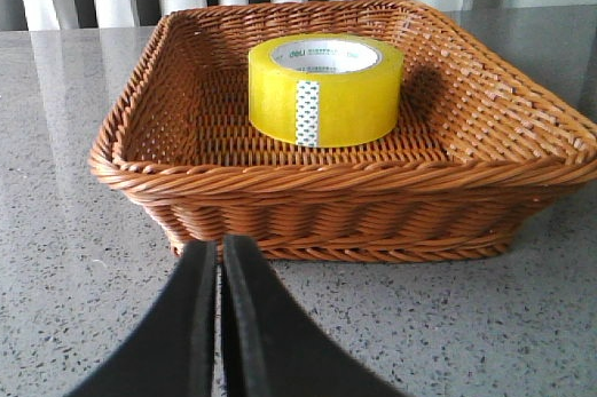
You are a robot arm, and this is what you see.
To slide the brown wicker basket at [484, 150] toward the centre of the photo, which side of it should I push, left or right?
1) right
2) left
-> 1
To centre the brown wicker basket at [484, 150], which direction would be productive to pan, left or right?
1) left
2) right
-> 2
